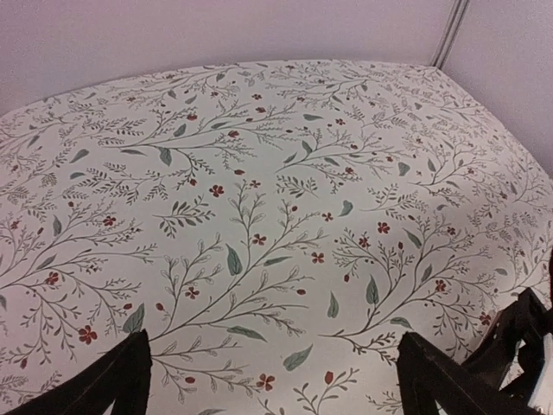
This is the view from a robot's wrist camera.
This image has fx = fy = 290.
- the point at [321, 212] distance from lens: 13 in
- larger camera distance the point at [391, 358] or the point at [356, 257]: The point at [356, 257]
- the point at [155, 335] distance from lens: 9 in
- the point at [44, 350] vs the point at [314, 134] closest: The point at [44, 350]
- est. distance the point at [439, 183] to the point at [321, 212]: 8 in
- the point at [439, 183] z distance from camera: 15 in
